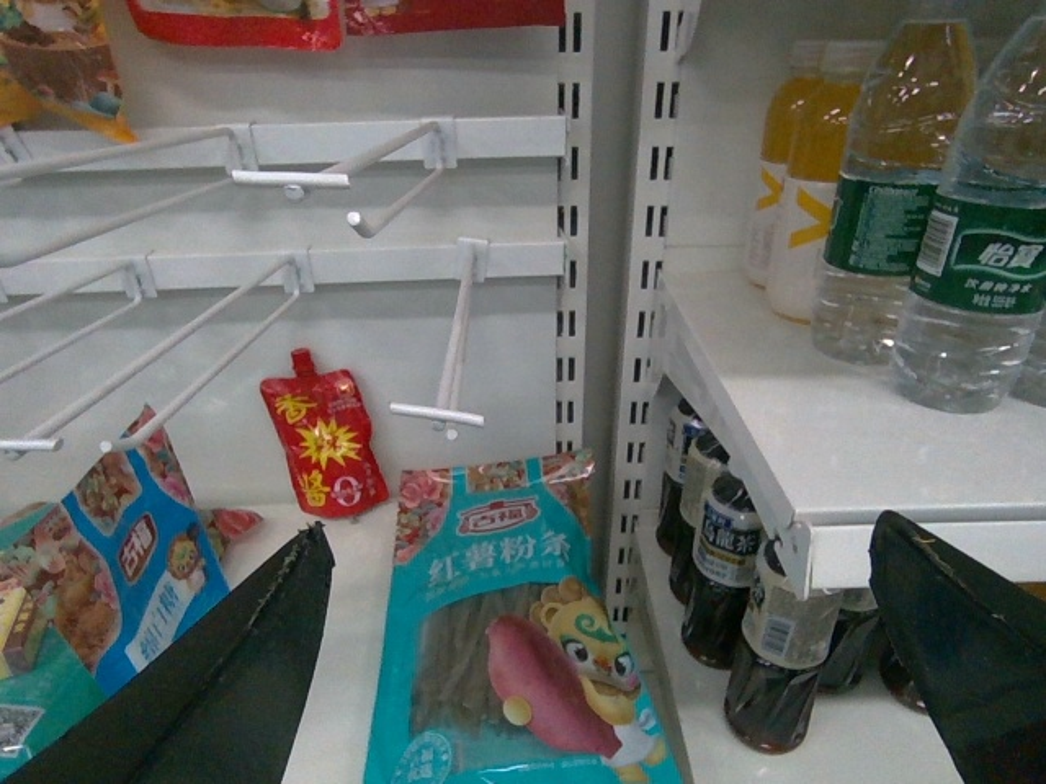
### With a gradient filter shading the upper part of the frame, which of the red pouch or the teal noodle packet at <510, 681> receives heavier shading?
The red pouch

### If the red pouch slid sideways at a constant speed, which way, left or right, would get it out of the photo later?
Right

### Of the two ends of the x-interval covering the teal noodle packet at <510, 681> and the red pouch, which, left or right, is set by the red pouch?
Left

